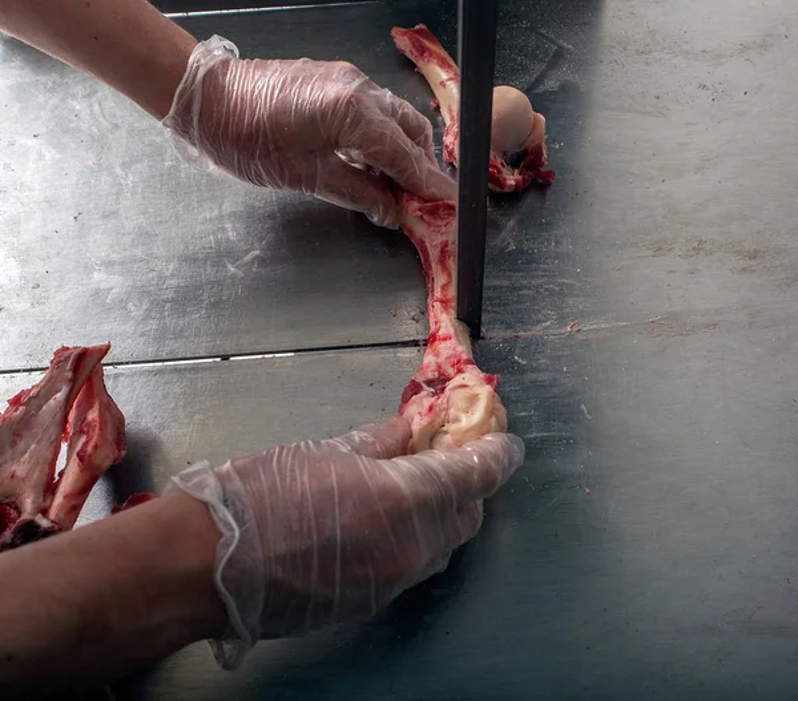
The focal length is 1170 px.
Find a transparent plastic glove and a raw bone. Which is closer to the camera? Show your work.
Transparent plastic glove: pixel (339, 524), depth: about 57.8 cm
Raw bone: pixel (447, 354), depth: about 70.0 cm
Depths: 57.8 < 70.0
Answer: transparent plastic glove
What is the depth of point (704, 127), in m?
0.829
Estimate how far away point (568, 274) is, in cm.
75.5
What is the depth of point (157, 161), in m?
0.853
